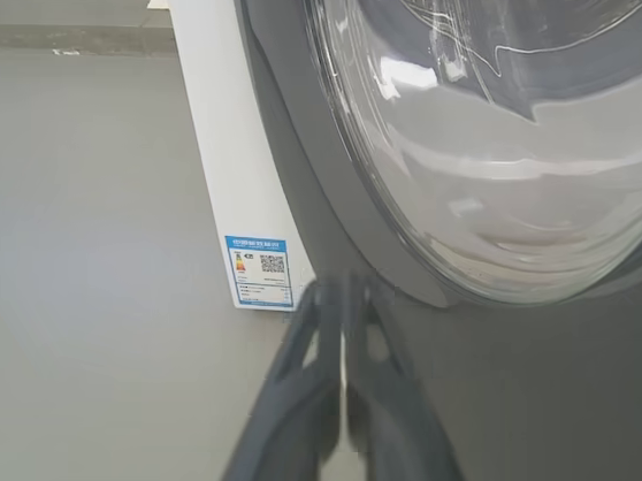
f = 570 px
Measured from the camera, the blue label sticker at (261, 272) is 24.3 in away.
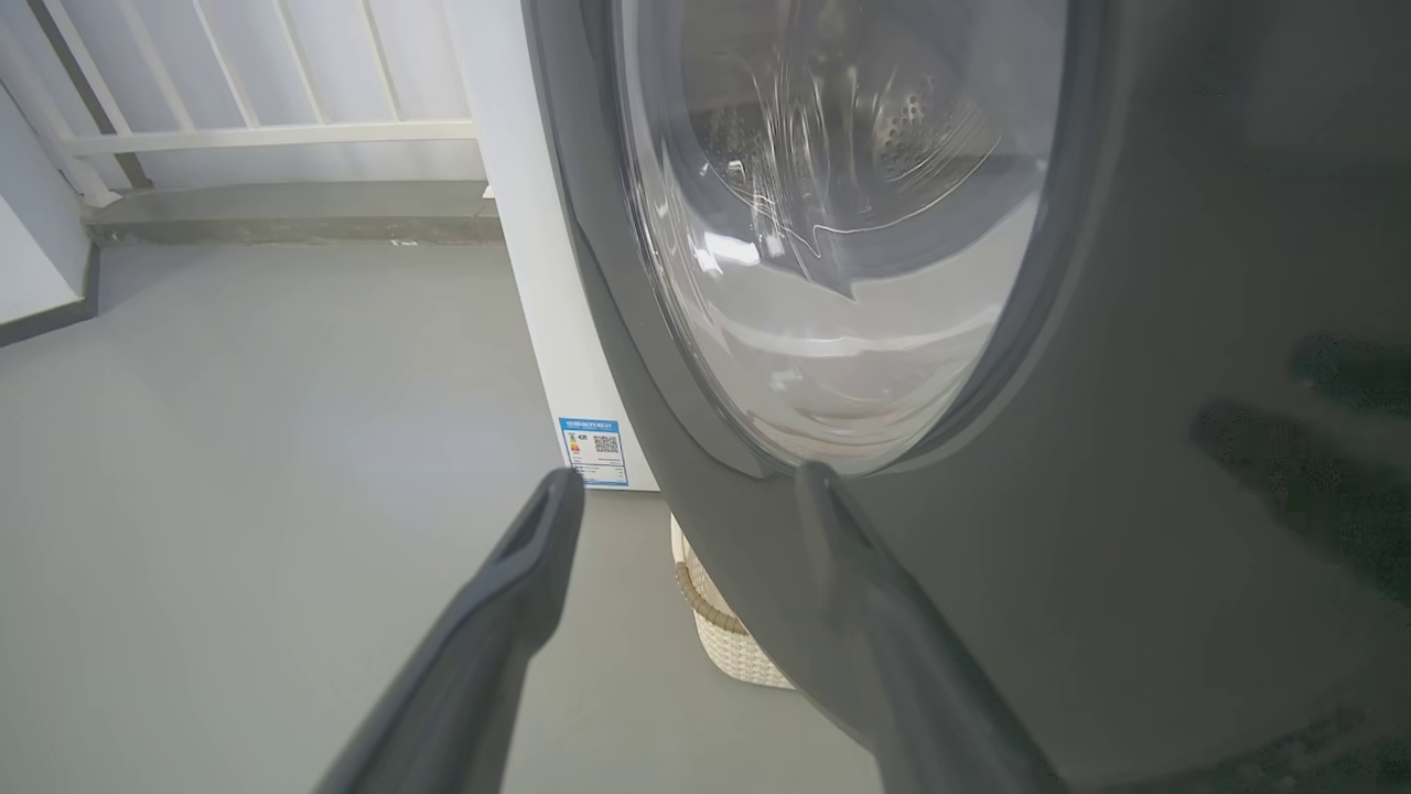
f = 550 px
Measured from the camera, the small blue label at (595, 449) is 23.9 in away.
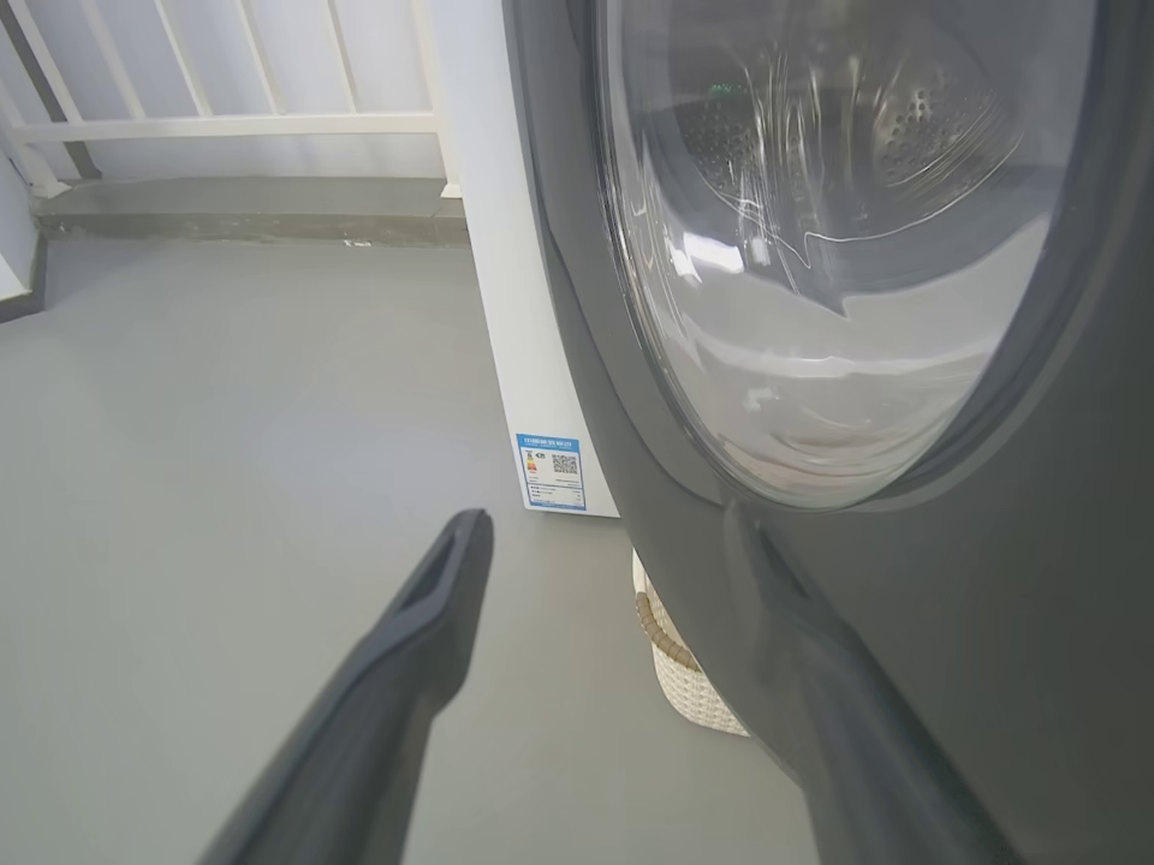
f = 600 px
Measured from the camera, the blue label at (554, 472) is 24.4 in away.
